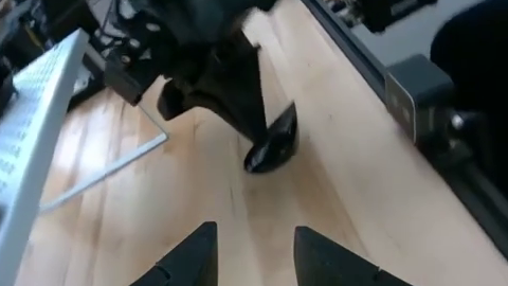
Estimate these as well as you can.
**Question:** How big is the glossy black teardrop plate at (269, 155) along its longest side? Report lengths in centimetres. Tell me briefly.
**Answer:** 5.8 cm end to end.

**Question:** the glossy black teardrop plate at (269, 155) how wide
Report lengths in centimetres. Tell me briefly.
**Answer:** Something like 2.7 cm.

